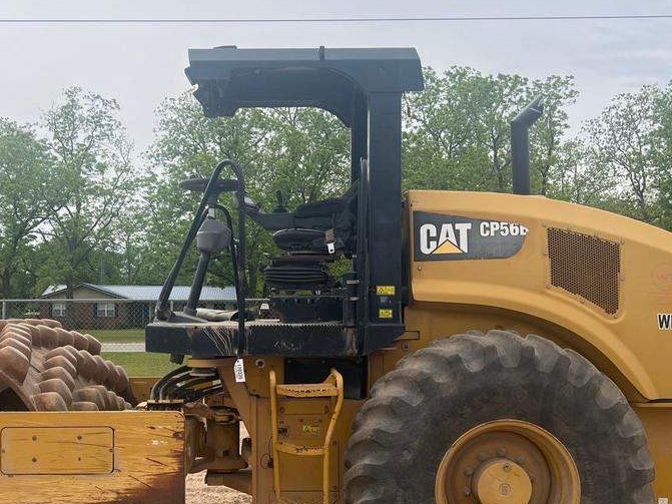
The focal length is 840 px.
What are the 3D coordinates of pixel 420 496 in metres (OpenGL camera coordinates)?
(0.39, -1.13, -3.87)

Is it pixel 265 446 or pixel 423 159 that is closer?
pixel 265 446

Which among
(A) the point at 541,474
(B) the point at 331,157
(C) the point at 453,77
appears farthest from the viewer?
(C) the point at 453,77

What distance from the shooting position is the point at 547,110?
3500 centimetres

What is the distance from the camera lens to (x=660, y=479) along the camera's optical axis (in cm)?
452

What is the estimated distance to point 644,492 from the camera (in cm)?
403

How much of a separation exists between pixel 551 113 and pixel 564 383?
32.2m

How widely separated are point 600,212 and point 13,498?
3.28 meters

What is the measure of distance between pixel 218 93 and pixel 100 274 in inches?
1532

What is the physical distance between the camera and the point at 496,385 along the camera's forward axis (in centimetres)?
397

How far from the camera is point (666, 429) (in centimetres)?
453

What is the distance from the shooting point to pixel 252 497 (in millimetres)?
4190

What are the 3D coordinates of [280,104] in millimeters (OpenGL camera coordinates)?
(-328, 858, -4962)

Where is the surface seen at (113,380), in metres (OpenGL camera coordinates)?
(-1.43, -0.82, -5.26)

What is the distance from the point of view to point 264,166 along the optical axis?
87.6 feet

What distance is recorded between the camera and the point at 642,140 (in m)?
41.1

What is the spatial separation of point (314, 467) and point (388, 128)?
1.76 metres

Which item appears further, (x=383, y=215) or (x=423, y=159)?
(x=423, y=159)

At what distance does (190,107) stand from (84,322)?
752 inches

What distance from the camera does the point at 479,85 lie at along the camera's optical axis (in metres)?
33.2

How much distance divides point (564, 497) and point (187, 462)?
1867 millimetres

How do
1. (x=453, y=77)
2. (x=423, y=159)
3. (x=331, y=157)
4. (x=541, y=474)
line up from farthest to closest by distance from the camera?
1. (x=453, y=77)
2. (x=423, y=159)
3. (x=331, y=157)
4. (x=541, y=474)
